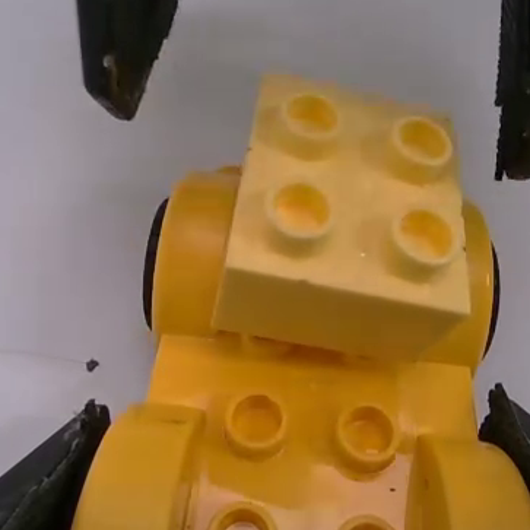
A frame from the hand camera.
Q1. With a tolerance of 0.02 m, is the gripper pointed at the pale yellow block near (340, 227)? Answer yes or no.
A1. no

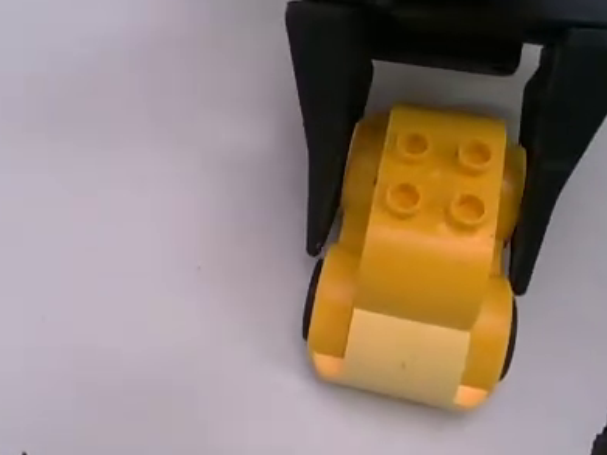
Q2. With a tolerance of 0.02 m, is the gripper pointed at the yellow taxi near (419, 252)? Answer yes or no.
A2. no

